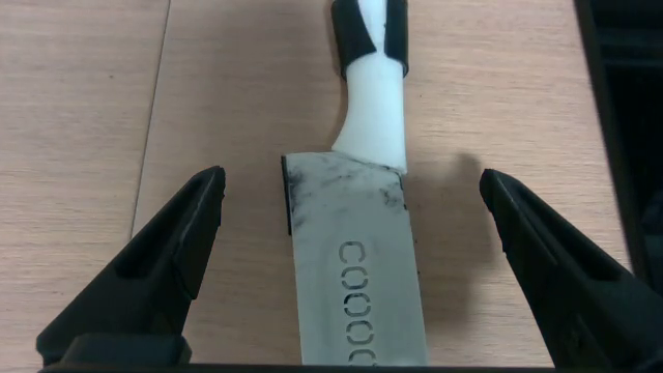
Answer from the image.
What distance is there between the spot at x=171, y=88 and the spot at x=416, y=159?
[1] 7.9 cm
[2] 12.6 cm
2
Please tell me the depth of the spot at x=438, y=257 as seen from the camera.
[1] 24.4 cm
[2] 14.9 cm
2
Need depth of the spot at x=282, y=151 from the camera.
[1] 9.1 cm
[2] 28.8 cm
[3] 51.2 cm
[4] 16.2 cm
4
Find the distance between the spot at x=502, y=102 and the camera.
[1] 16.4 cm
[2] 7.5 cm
1
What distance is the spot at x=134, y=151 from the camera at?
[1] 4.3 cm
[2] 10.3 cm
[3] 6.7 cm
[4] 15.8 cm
4
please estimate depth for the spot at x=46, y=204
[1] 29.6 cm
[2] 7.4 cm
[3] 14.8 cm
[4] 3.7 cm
3
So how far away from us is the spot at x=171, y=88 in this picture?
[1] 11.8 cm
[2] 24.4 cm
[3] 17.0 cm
3
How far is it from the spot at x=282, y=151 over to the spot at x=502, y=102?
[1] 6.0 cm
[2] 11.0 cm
2
